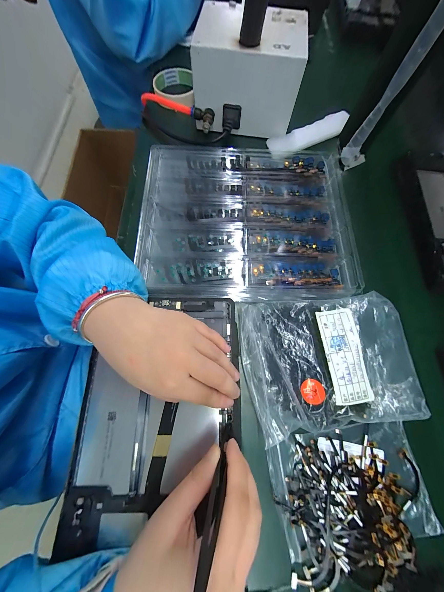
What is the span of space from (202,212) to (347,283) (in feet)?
0.677

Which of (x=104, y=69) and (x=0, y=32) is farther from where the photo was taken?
(x=0, y=32)

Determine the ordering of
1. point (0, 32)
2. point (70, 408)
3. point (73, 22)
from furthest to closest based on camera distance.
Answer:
point (0, 32) → point (73, 22) → point (70, 408)

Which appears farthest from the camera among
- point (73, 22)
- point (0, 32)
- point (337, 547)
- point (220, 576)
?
point (0, 32)

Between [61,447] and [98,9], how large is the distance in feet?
2.429

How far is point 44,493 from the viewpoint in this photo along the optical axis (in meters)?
0.301

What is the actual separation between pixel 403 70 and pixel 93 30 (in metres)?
0.613

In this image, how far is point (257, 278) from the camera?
250mm

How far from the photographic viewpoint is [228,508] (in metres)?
0.128

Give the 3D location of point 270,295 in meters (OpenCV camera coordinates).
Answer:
(0.060, 0.000, 0.251)

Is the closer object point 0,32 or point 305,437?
point 305,437

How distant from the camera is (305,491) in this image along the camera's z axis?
0.200 metres

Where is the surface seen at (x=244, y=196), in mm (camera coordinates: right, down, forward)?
(30, -132, 271)

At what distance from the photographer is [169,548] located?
12.5 centimetres

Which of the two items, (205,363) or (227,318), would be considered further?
(227,318)

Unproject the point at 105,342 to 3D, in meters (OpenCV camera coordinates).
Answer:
(-0.099, 0.040, 0.173)

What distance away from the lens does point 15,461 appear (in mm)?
260

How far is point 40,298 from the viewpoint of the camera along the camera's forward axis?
17.7cm

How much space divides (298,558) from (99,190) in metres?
1.046

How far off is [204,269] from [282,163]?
19.9 centimetres

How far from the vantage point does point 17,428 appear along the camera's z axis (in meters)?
0.264

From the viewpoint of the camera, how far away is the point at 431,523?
0.193 meters

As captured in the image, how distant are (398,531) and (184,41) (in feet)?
2.804
